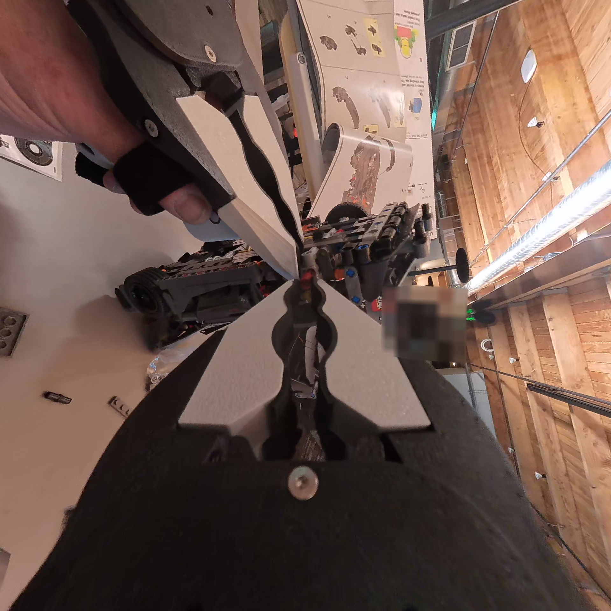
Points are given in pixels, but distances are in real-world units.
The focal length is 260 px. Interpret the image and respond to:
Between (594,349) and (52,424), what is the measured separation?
198.01 inches

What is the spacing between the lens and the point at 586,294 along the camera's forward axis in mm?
3324

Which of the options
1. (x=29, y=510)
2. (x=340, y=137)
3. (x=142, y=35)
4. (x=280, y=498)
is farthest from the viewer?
(x=340, y=137)

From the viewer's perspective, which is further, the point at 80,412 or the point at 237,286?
the point at 80,412

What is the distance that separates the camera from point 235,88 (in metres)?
0.132

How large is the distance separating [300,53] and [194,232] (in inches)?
14.45

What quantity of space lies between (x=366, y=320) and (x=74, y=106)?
14.5 cm

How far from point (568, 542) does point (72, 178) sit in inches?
277.05

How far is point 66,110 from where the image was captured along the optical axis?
0.104 metres

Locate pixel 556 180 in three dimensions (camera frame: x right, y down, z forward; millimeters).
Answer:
(3368, -1681, 3441)

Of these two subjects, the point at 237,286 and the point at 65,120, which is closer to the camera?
the point at 65,120

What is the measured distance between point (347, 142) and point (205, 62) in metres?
0.295

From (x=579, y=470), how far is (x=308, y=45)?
6.114 meters

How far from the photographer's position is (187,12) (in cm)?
10.5

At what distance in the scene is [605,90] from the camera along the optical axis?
2666 mm

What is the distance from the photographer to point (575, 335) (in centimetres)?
356.3

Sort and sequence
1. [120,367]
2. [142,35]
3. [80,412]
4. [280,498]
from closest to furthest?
[280,498] → [142,35] → [80,412] → [120,367]

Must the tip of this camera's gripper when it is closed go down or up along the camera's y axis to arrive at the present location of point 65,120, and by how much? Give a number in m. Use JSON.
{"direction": "up", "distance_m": 0.062}

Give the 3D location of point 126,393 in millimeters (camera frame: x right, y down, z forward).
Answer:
(-172, 84, 246)

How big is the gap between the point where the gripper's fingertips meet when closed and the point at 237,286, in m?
0.056

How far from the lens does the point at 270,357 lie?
8.3cm

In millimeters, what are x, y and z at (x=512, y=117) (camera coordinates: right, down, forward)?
(3342, -3029, 4132)

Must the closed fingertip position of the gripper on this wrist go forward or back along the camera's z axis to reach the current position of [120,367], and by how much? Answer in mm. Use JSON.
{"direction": "forward", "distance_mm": 92}

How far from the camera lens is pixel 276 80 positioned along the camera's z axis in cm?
195.4

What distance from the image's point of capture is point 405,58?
464mm

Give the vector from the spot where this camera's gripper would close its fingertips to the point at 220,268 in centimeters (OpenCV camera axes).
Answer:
(-6.0, -1.1, 2.6)

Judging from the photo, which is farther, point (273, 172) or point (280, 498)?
point (273, 172)
